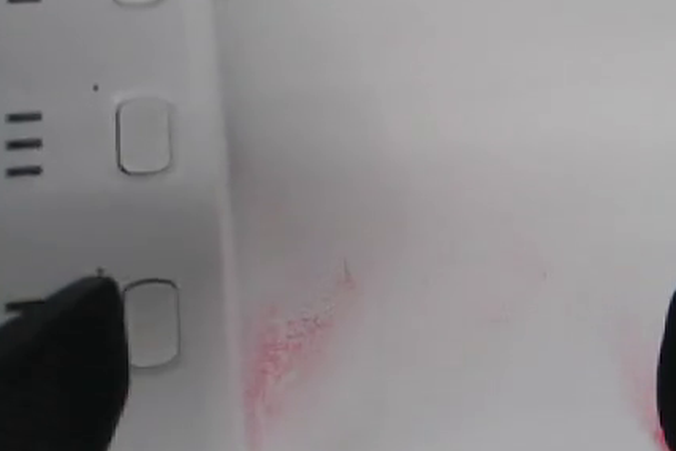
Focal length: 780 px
If I slice the image with a vertical cut through the gripper, which piece, right or left, would not contain the switch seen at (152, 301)? -> Right
If the image were rotated by two quarter turns, would the switch sit on the left or right? -> Right
Reading the image from its top edge downward, does the switch come before the power strip? -> No
If this photo were mirrored left to right, would the power strip end up on the right half? -> Yes
If a plan requires the power strip to be left of the gripper in the camera view, is that requirement met? -> Yes
With a gradient filter shading the upper part of the frame, which of the switch or the power strip receives heavier shading? -> The power strip
